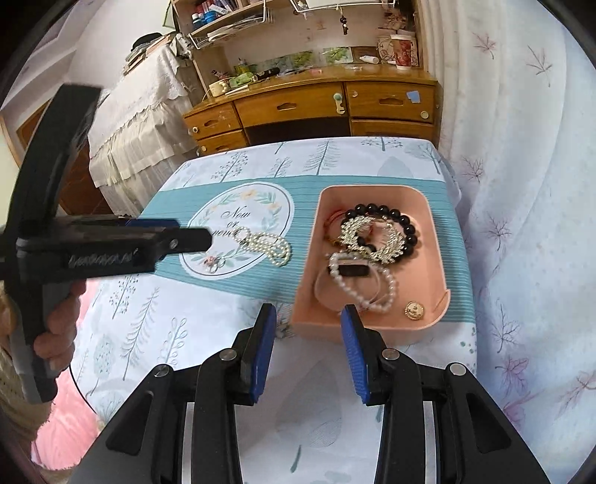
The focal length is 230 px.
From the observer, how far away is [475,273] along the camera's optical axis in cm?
45.8

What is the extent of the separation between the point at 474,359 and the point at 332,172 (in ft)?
1.133

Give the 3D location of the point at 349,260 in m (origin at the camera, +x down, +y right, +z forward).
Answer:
(0.005, 0.043, 0.230)

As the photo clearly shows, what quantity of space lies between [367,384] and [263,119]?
41.99 inches

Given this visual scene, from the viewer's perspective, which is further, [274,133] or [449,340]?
[274,133]

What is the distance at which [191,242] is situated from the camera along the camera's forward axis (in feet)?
0.485

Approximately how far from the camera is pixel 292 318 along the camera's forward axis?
0.183m

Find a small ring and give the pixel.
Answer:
[216,263]

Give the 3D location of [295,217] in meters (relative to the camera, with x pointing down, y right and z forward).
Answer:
(-0.056, -0.017, 0.325)

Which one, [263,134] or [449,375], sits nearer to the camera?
[449,375]

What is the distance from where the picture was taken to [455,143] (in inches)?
18.41

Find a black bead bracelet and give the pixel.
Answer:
(408,227)

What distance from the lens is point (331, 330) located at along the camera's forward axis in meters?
0.182

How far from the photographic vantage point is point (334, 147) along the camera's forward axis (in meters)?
0.427

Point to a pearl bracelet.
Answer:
(389, 294)

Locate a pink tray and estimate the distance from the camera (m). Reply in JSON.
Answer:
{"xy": [433, 240], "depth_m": 0.209}

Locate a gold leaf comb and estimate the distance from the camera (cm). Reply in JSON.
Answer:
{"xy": [387, 253], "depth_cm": 23.0}

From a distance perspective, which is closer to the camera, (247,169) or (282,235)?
(282,235)

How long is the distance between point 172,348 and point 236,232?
0.193 m

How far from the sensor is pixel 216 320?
0.823ft

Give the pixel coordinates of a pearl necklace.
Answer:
(270,246)

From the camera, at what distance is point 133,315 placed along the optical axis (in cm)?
28.4

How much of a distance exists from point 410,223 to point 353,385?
0.203 m
